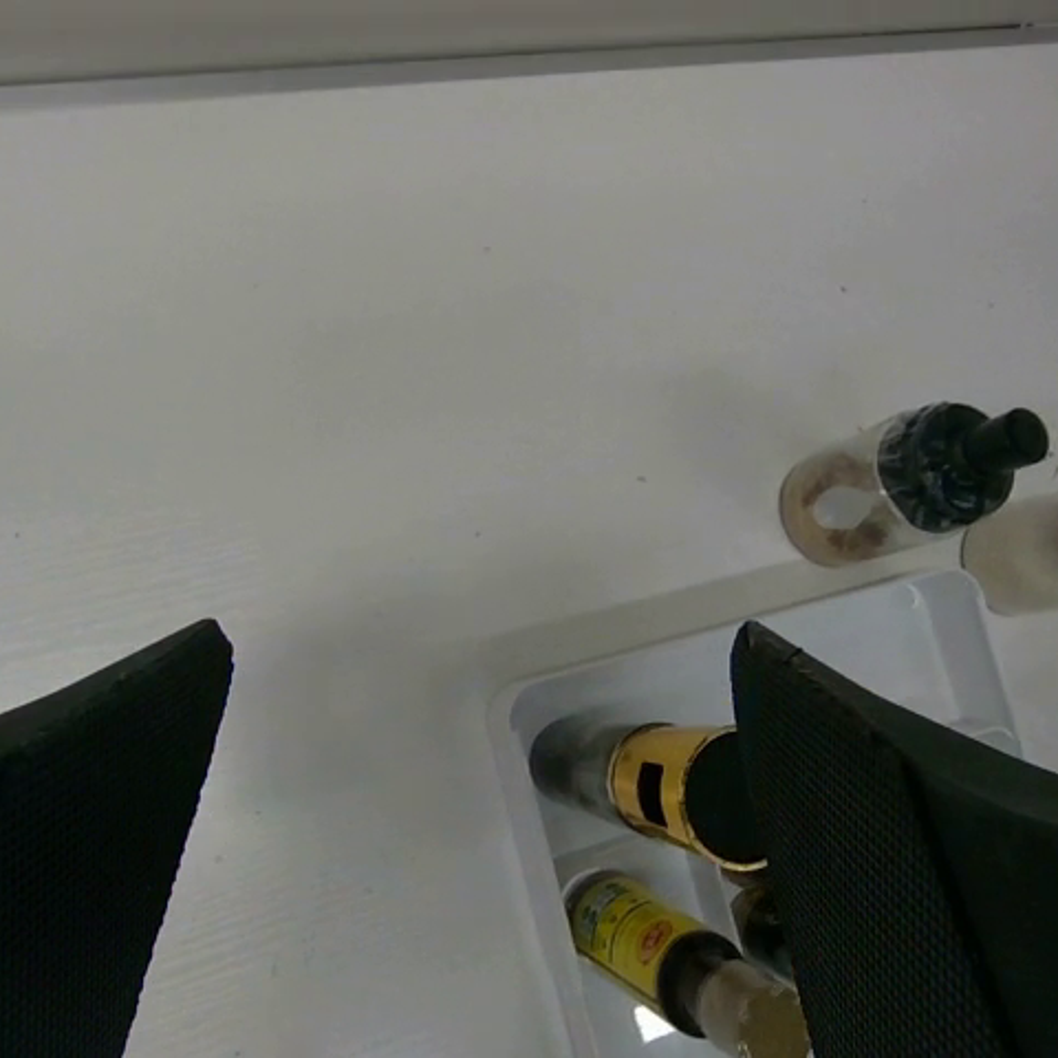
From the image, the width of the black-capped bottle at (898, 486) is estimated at 5.9 cm.
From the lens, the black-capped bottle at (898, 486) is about 39.5 cm away.
